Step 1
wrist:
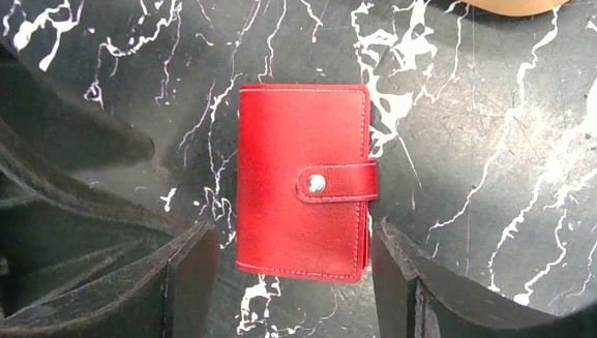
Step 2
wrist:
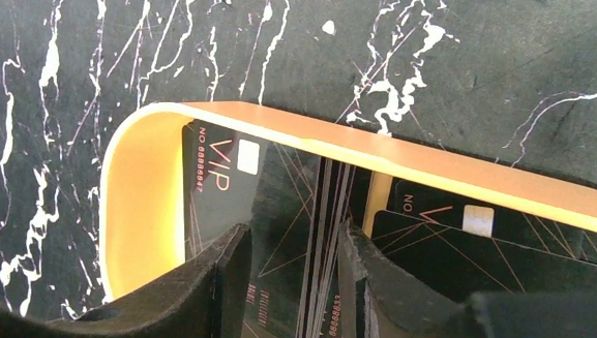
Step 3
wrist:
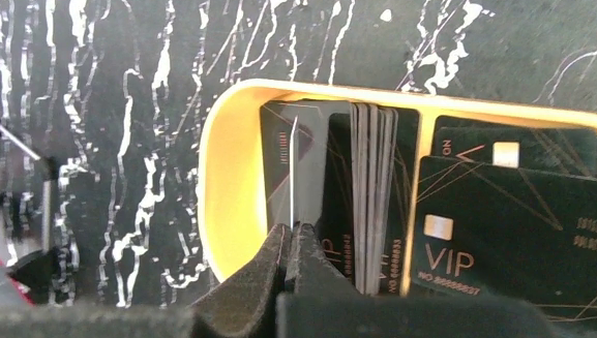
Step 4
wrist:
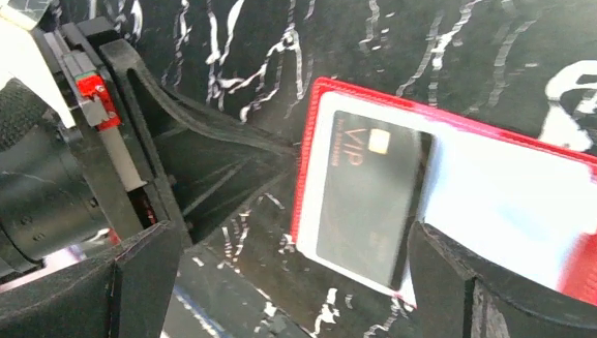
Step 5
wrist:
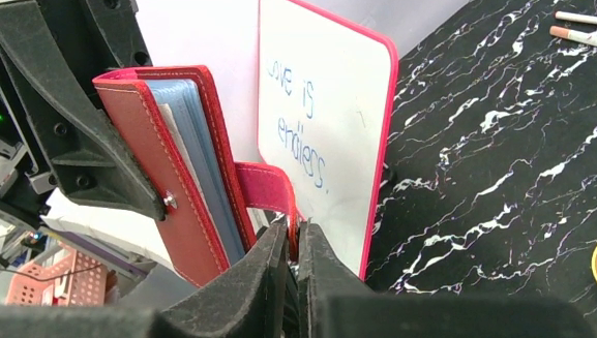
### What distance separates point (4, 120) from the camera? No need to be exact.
335 mm.

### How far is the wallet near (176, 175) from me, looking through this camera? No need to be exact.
168 mm.

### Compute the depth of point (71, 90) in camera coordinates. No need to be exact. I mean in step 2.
240 mm.

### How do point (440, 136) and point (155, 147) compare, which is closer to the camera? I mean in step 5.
Point (155, 147).

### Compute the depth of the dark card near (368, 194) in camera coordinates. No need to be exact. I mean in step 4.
226 mm.

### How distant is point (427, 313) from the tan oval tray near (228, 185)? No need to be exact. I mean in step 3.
192 mm.

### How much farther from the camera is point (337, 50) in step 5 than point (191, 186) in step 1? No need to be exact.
205 mm.

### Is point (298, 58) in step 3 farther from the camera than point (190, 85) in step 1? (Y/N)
N.

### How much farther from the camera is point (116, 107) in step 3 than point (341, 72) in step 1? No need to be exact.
93 mm.

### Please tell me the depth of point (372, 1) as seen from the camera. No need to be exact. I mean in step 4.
222 mm.

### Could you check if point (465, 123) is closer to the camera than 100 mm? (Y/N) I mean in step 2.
N.

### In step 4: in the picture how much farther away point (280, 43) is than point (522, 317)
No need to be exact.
195 mm.

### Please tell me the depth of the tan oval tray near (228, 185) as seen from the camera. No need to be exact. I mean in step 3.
220 mm.

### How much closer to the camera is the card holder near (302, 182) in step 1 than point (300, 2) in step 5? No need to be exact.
341 mm.

